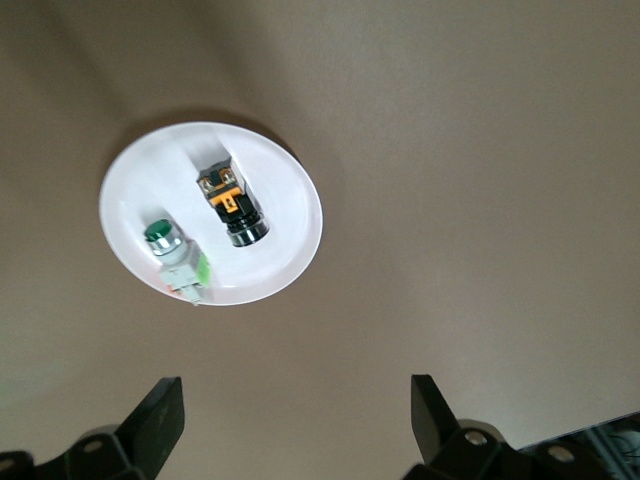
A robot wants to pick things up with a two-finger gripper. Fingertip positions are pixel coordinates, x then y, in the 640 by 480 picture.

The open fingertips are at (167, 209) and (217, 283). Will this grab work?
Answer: Yes

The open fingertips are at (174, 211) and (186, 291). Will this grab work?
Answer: No

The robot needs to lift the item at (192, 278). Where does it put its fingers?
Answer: [[156, 263], [210, 247]]

